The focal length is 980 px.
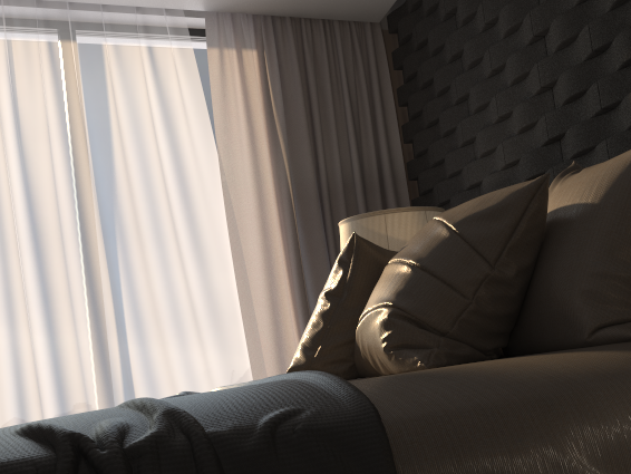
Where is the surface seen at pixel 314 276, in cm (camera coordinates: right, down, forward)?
(0, 20, 494)

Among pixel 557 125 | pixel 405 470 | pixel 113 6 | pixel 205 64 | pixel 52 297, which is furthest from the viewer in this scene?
pixel 205 64

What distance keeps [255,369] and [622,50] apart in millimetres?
2484

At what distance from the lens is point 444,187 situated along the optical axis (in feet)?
15.3

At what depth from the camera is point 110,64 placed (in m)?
4.85

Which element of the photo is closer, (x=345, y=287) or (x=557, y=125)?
(x=345, y=287)

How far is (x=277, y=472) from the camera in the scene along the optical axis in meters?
1.34

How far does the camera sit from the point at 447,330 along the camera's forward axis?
83.7 inches

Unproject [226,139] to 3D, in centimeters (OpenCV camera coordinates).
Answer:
(-42, -47, 493)

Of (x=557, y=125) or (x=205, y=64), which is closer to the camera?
(x=557, y=125)

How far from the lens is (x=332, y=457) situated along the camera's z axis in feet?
4.46

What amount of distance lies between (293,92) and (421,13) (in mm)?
766

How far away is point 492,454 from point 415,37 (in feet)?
12.1

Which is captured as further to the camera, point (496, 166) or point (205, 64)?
point (205, 64)

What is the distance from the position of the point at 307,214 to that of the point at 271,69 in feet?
2.49

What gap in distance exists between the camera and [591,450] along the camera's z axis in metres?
1.45

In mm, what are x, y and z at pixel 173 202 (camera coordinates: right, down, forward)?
(-668, -163, 4849)

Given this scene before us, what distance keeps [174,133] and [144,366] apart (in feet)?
3.66

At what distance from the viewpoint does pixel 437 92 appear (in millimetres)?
4621

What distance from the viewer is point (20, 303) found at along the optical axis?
4.42 metres

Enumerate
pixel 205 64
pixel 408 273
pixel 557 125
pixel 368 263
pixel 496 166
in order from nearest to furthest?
pixel 408 273 < pixel 368 263 < pixel 557 125 < pixel 496 166 < pixel 205 64

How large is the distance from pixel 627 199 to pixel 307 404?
94 centimetres

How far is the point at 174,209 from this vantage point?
4.84 m
